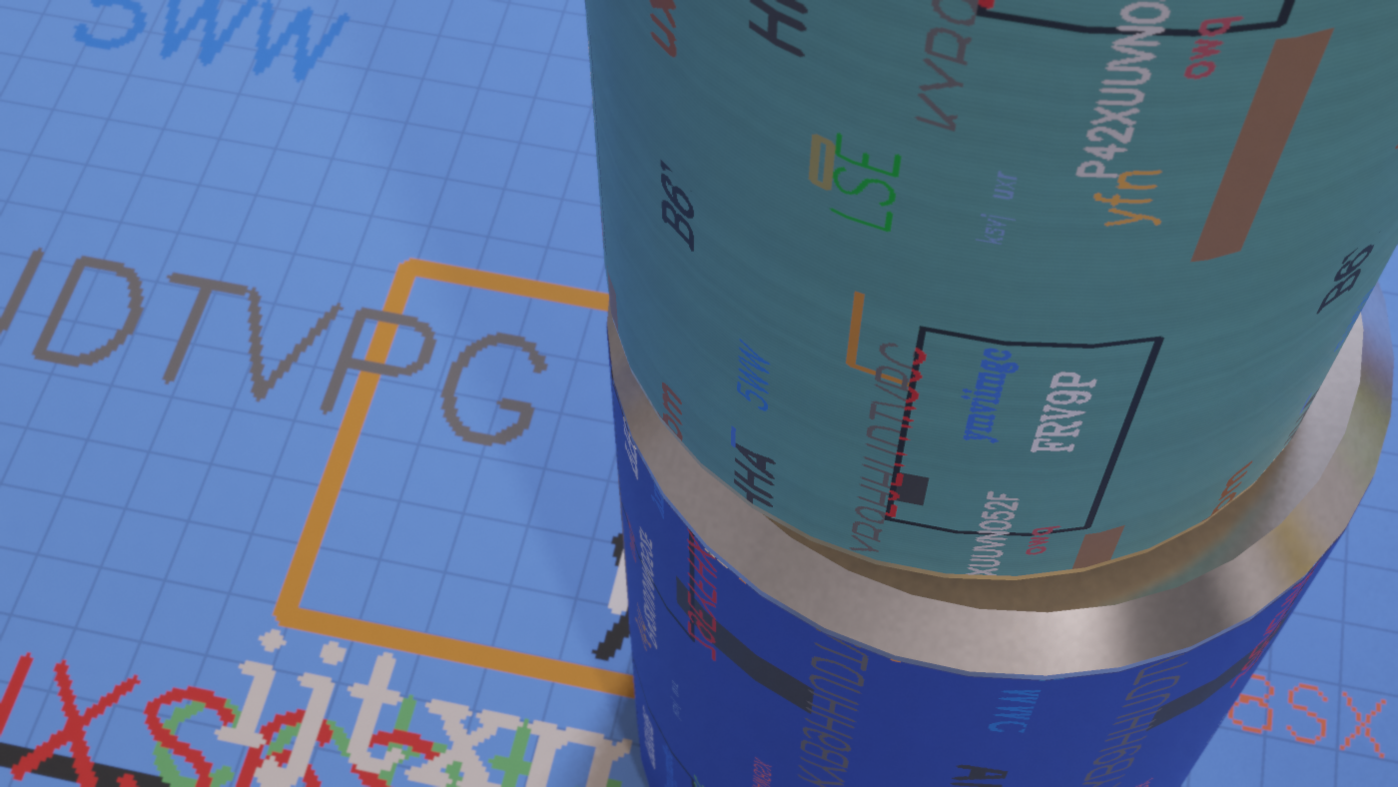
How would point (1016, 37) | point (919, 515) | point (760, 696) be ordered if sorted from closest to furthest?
point (1016, 37), point (919, 515), point (760, 696)

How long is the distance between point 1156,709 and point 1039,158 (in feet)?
0.267

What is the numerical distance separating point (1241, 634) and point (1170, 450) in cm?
3.3

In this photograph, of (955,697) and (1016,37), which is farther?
(955,697)

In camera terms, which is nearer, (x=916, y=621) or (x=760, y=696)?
(x=916, y=621)

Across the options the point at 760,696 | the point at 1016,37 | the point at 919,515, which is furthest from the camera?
the point at 760,696

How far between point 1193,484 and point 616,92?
0.181 ft

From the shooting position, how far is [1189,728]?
0.189m

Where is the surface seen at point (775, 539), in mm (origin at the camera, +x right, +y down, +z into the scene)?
(7, 13, 165)

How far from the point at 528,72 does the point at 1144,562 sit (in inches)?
7.74

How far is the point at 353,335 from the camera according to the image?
30.5 cm

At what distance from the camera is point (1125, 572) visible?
162 mm

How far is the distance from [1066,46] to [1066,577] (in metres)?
0.071

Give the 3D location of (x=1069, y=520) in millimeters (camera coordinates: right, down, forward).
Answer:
(29, 10, 149)

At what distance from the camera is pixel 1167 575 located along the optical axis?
162 millimetres

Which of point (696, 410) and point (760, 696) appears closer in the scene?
point (696, 410)

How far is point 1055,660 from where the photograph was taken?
0.162 metres

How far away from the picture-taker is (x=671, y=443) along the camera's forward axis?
0.560 feet

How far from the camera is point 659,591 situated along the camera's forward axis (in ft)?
0.630

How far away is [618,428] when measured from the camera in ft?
0.599

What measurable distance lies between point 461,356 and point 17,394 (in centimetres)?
7.0

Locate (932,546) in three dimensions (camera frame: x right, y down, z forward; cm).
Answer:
(1.9, 1.2, 15.3)

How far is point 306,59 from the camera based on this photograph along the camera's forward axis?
335mm
